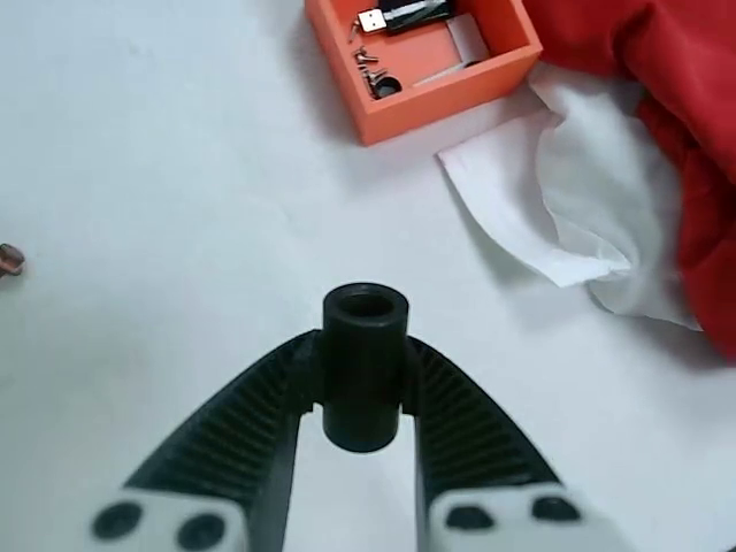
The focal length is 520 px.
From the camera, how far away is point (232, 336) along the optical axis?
0.965 feet

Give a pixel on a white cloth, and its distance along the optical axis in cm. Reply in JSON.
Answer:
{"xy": [564, 207], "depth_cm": 28.4}

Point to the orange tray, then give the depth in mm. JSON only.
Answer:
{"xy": [460, 86], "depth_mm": 273}

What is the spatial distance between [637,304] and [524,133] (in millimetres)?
117

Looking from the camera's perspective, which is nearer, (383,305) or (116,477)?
(383,305)

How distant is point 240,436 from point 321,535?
218mm

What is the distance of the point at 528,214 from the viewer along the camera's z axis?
30.6 centimetres

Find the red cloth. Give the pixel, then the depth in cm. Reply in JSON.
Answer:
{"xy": [656, 115], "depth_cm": 25.0}

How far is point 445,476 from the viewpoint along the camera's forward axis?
0.285ft

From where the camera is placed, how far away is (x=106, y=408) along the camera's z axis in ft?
0.945

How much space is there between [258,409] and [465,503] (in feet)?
0.151

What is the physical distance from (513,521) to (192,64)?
0.311m

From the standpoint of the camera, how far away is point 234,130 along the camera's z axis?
0.306 meters

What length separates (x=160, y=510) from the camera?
7.6 cm

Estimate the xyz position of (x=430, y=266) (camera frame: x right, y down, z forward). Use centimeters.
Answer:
(3.0, -0.6, 30.3)

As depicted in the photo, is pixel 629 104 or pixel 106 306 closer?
pixel 629 104

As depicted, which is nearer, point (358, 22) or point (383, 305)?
point (383, 305)

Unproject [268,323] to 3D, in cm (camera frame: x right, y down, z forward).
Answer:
(-6.3, 2.7, 29.6)

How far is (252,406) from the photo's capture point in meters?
0.106

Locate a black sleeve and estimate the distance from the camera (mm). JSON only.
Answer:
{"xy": [365, 403], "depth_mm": 132}

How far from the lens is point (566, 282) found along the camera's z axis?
26.9 cm
